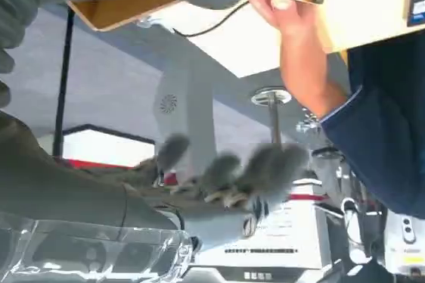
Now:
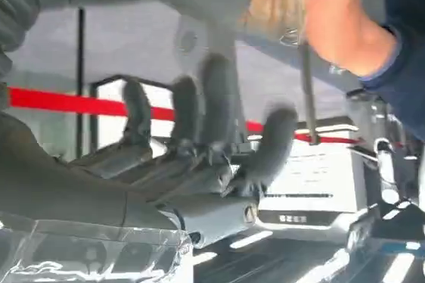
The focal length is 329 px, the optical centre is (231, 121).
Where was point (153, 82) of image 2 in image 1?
[122, 132]
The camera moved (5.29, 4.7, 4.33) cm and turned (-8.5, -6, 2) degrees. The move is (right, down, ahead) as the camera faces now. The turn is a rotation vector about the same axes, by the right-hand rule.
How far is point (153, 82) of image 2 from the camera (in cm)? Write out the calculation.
In image 1: (122, 132)
Lens distortion: small
Corrected for the turn = (122, 132) rotated by (8.5, 6, -2) degrees = (158, 87)
Disparity in x = 158 - 153 = 5 px, too small to triangulate
Depth by eye ≈ 349.4 cm
